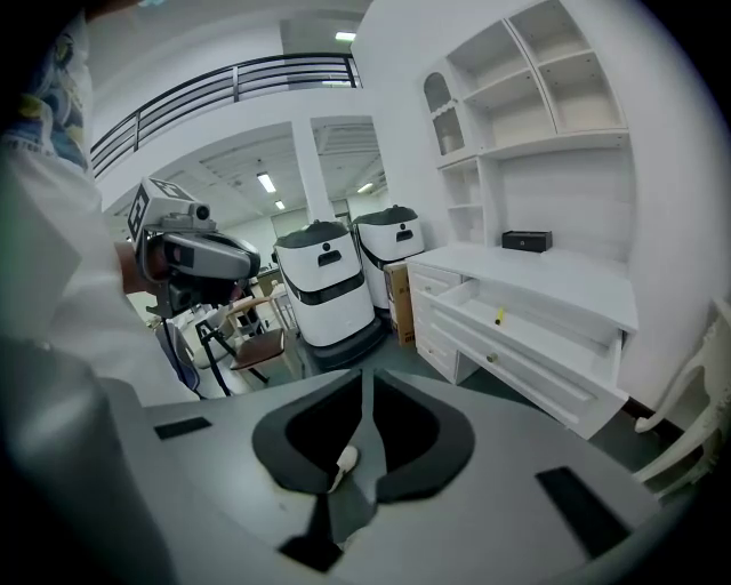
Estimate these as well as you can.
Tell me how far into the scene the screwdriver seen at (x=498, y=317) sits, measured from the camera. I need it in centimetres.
~49.1 centimetres.
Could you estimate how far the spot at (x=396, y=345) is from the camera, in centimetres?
~135.1 centimetres.
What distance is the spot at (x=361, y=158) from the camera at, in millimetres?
~3352 millimetres.
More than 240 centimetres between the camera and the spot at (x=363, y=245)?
Nope.
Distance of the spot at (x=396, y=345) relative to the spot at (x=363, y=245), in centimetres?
~87.7 centimetres.
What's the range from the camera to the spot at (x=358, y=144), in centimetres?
~263.0 centimetres.
